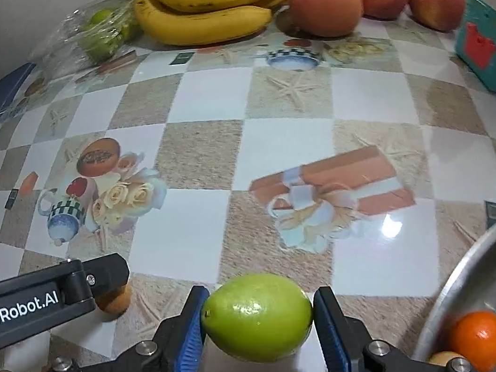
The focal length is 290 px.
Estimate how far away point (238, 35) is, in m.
0.247
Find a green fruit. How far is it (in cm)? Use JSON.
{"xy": [256, 318], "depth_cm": 10.3}
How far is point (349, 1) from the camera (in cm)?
19.6
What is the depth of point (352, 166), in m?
0.181
